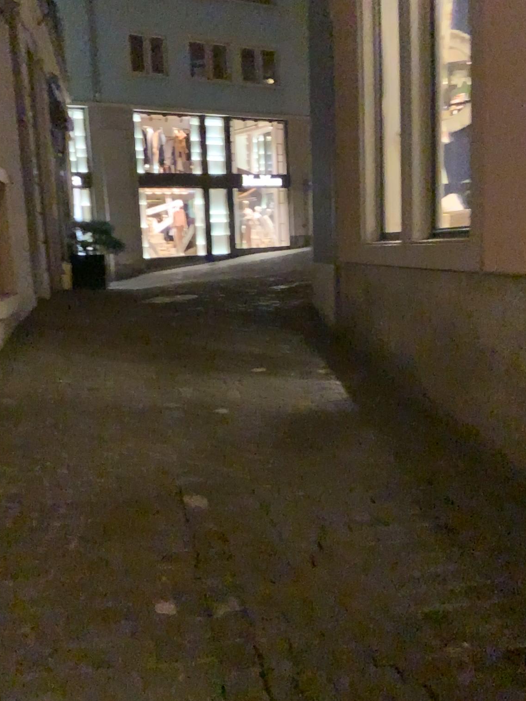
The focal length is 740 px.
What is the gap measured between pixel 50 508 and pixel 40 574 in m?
0.52

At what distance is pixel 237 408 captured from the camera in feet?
14.2

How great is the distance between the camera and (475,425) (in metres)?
3.54

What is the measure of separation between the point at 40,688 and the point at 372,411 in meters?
2.54

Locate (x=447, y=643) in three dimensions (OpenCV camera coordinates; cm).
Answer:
(54, 85, 215)

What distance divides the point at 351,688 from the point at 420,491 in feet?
4.14

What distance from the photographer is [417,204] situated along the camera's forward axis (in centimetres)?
448

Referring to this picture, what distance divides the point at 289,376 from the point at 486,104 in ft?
7.23

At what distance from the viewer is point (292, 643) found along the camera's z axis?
2.20 meters

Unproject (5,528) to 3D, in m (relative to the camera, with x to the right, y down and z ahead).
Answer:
(-1.02, 0.71, 2.90)

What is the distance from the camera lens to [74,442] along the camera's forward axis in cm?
382

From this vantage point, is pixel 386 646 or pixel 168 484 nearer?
pixel 386 646

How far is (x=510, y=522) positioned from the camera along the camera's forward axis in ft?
9.26

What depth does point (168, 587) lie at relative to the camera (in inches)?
98.5

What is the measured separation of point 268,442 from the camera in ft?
12.4

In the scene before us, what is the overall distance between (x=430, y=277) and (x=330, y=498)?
5.06 feet

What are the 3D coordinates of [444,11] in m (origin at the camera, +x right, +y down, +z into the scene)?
(1.05, -1.96, 4.25)

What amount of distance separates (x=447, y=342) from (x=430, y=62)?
1.74m

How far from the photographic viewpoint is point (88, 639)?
2.22 m
